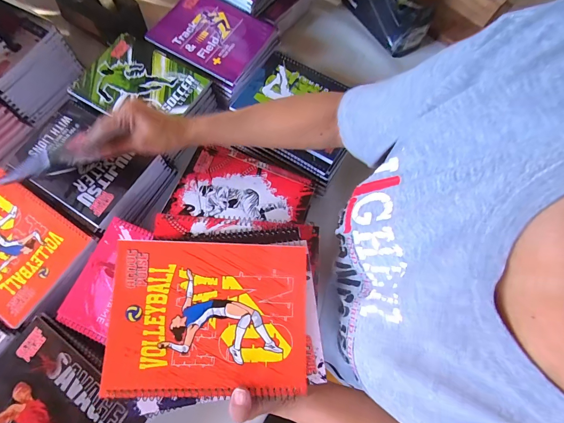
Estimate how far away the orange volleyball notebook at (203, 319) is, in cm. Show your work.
Edges: (109, 319), (306, 319)
Real span ≈ 20.5 cm
Span in the image = 306 − 109 = 197 px
Focal length ≈ 310 px
Depth = focal length × real span / span in the image = 310 × 20.5 / 197 = 32.3 cm
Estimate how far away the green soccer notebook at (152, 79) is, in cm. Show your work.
Edges: (69, 92), (215, 96)
Real span ≈ 25.3 cm
Span in the image = √((215 − 69)² + (96 − 92)²) = 146 px
Depth = focal length × real span / span in the image = 310 × 25.3 / 146 = 53.7 cm
